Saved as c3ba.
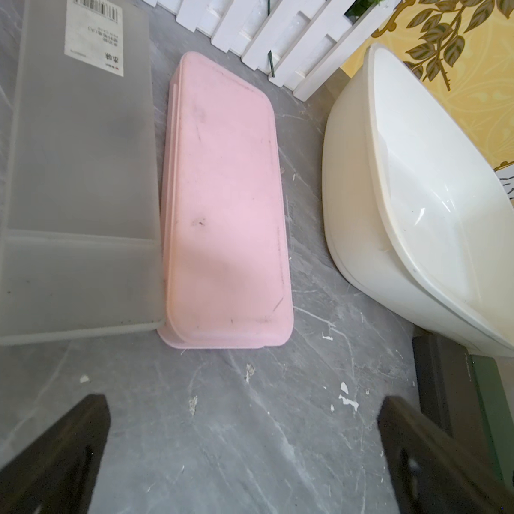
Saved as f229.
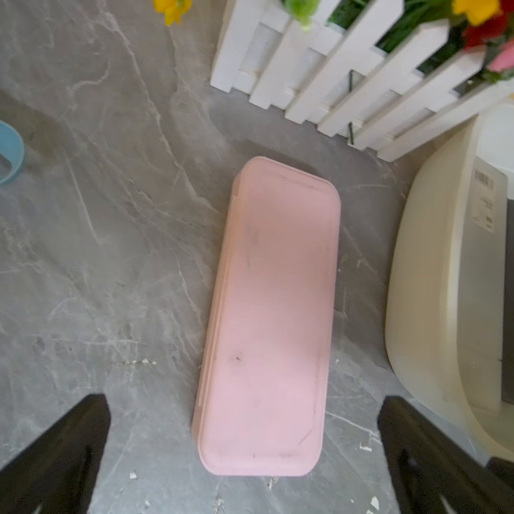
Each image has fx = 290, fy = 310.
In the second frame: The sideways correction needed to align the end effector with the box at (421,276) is 14.6 cm right.
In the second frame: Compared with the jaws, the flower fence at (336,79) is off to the right.
